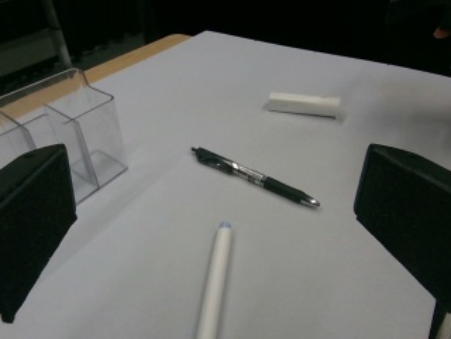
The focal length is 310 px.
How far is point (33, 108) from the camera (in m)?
0.287
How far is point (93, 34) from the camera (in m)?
2.349
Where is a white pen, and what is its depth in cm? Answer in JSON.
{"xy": [219, 264], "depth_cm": 23.2}
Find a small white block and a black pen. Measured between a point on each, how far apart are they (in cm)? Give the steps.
Small white block: at (286, 102), depth ≈ 40.3 cm
Black pen: at (209, 158), depth ≈ 33.5 cm
Offset across the image ≈ 13.1 cm
Depth offset = 40.3 − 33.5 = 6.8 cm
Total distance = √(offset across the image² + depth offset²) = √(13.1² + 6.8²) = 14.8 cm
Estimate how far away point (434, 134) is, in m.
0.357
